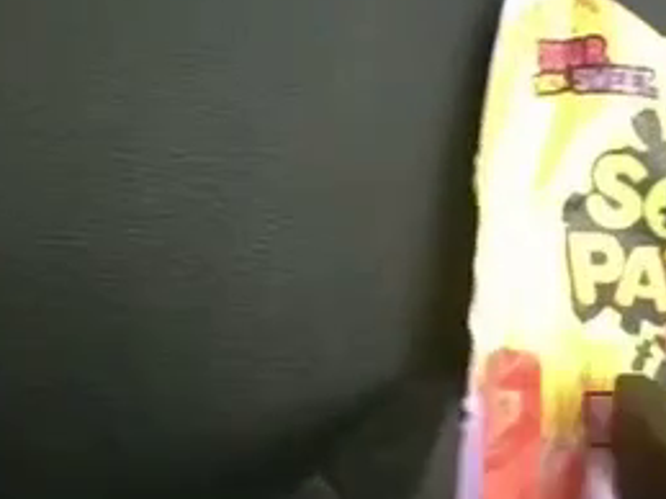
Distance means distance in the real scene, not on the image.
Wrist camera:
pixel [623, 3] → pixel [525, 93] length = 31 mm
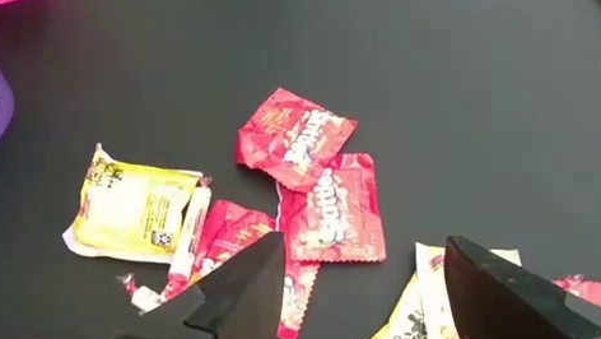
pixel [266, 247] → pixel [42, 326] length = 219 mm
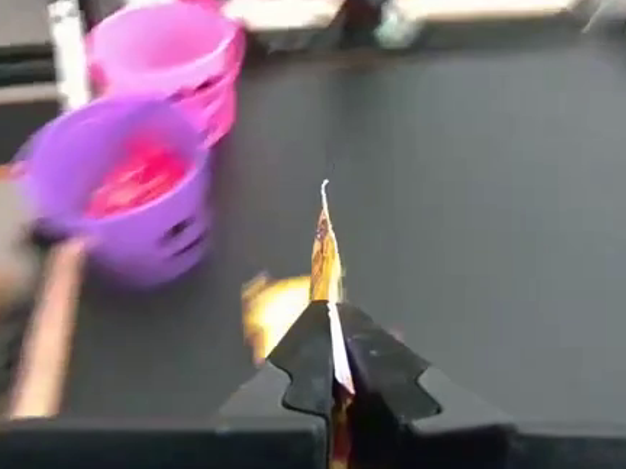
pixel [520, 188] → pixel [52, 297] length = 470 mm
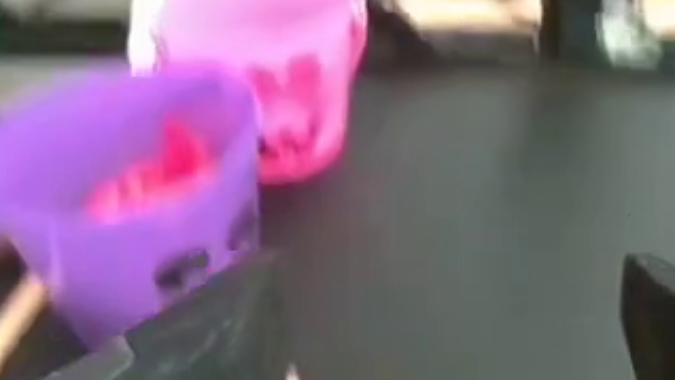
pixel [563, 298] → pixel [616, 181] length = 127 mm
